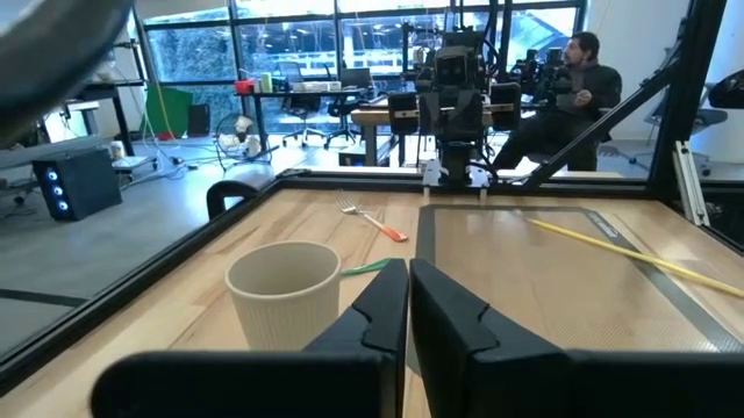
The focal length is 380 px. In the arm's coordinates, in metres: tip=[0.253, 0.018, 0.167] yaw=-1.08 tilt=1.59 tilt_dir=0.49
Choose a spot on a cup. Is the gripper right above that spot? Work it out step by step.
Cup: pixel (285, 304)
Where the gripper would land: below the image
Gap right in the image ≈ -0.074 m
Gap up in the image ≈ 0.117 m
Image right, in the arm's axes = (cos(yaw), sin(yaw)) = (cos(-1.08), sin(-1.08)) = (0.471, -0.882)
Image up, in the arm's axes = (-sin(yaw), cos(yaw)) = (0.882, 0.471)
Move = gap right · image right + gap up · image up = -0.074 · (0.471, -0.882) + 0.117 · (0.882, 0.471) = (0.068, 0.120) m
Target = tip + move = (0.253, 0.018) + (0.068, 0.120) = (0.321, 0.138) m
Length of the move = √(0.068² + 0.120²) = 0.138 m
Lined up (within 0.02 m)? 0.138 ≥ 0.02, so no
